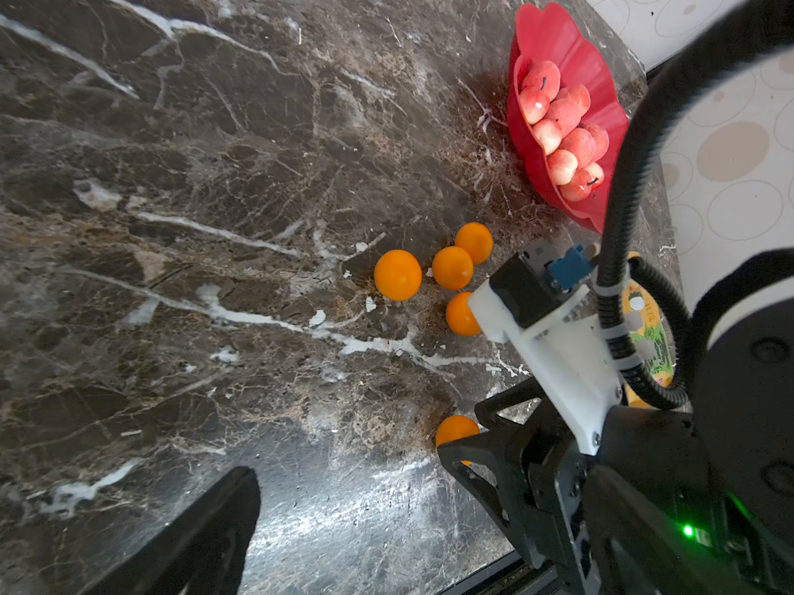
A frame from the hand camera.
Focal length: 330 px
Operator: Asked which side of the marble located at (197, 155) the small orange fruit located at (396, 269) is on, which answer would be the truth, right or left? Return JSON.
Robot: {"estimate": "right"}
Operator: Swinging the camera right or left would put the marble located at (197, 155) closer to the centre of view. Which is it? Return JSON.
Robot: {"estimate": "left"}
